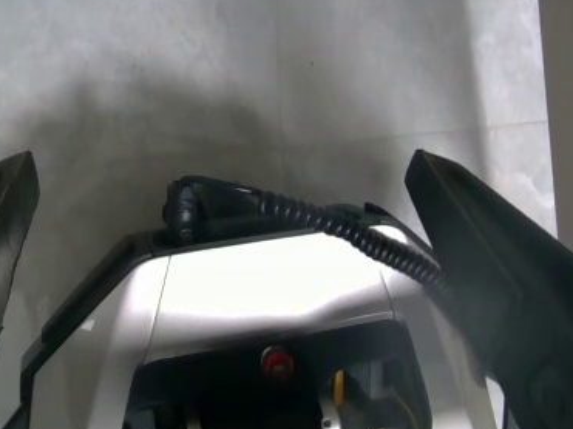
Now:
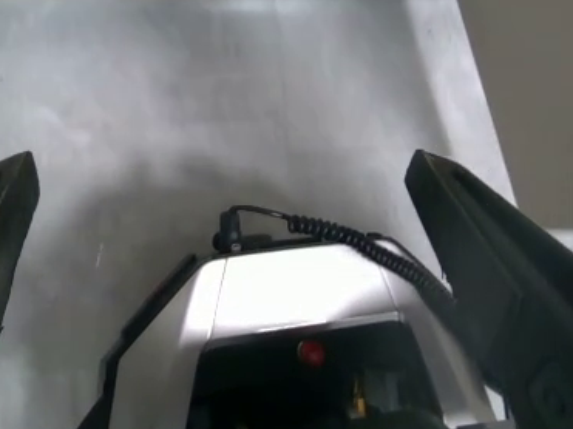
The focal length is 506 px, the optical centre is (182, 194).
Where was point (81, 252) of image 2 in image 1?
[24, 270]
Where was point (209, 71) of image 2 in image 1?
[180, 42]
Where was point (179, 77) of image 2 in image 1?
[140, 52]
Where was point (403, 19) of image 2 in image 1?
out of view
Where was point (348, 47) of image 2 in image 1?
[370, 0]
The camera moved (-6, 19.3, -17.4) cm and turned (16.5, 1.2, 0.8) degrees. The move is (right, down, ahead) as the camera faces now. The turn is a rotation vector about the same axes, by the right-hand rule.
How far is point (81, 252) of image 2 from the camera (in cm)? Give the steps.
Same point in image 1: (24, 270)
Lens distortion: small
Without the rotation = (24, 270) rotated by (-16.5, -1.2, -0.8) degrees = (-1, 434)
Disparity in y = 434 - 252 = 182 px
Pixels from centre = 434 - 194 = 240 px
Depth = (focal length × move down - pixels from centre × move ahead) / disparity = (506 × 19.3 - 240 × (-17.4)) / 182 = (9765.8 - (-4176)) / 182 = 13941.8 / 182 = 76.6 cm
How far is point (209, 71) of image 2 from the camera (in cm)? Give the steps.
Same point in image 1: (180, 42)
Lens distortion: small
Without the rotation = (180, 42) rotated by (-16.5, -1.2, -0.8) degrees = (169, 192)
Disparity in y = 192 - 71 = 121 px
Pixels from centre = 192 - 194 = -2 px
Depth = (focal length × move down - pixels from centre × move ahead) / disparity = (506 × 19.3 - (-2) × (-17.4)) / 121 = (9765.8 - 34.8) / 121 = 9731 / 121 = 80.4 cm
